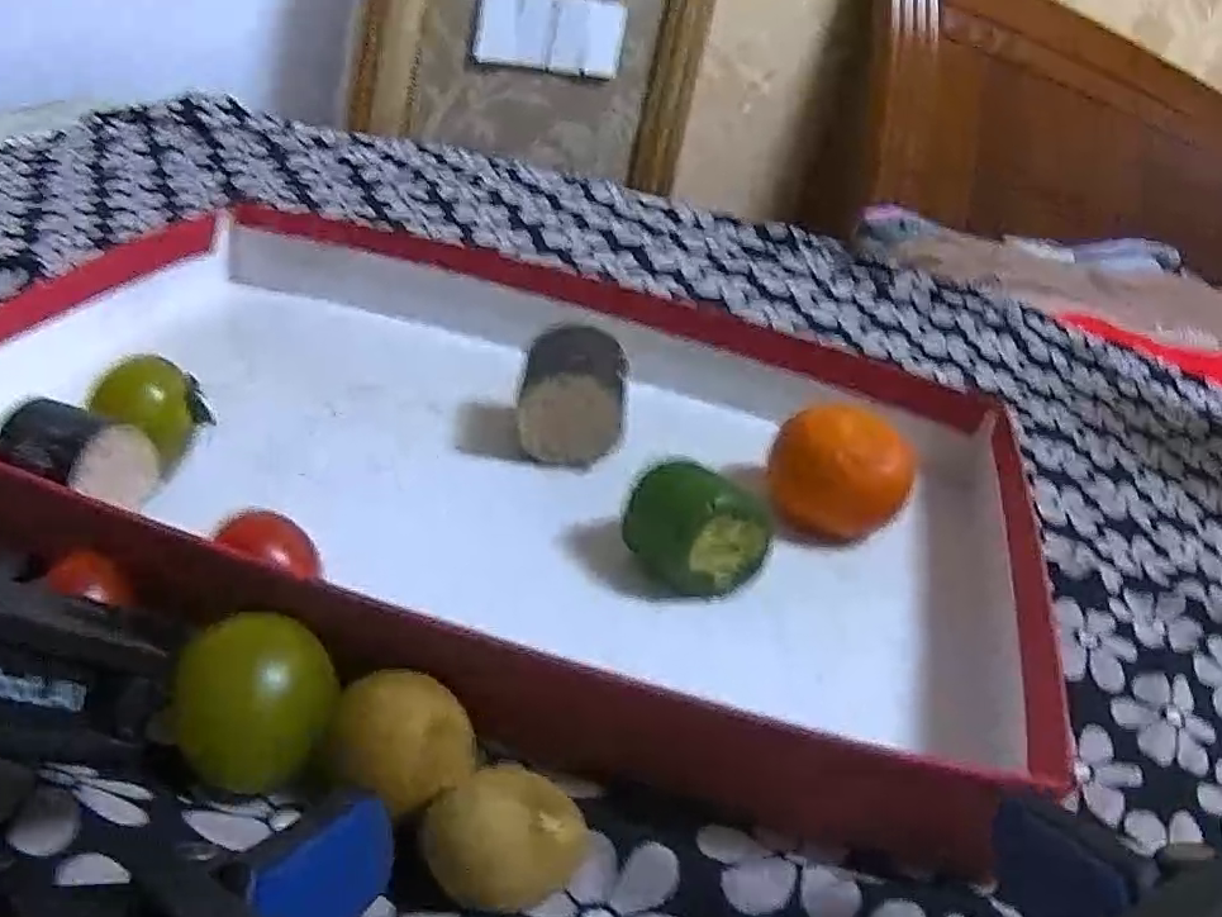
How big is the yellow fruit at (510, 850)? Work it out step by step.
Actual span ≈ 2.5 cm
Edges: (463, 780), (544, 901)
Span in the image = √((544 − 463)² + (901 − 780)²) = 146 px
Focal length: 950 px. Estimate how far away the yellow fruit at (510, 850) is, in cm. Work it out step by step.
Distance from the camera = focal length × actual span / span in the image = 950 × 2.5 / 146 = 16.3 cm
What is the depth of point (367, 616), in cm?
17.0
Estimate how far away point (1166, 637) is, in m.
0.281
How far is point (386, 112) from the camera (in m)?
0.914
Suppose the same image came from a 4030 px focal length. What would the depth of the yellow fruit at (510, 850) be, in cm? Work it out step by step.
Distance from the camera = focal length × actual span / span in the image = 4030 × 2.5 / 146 = 69.0 cm
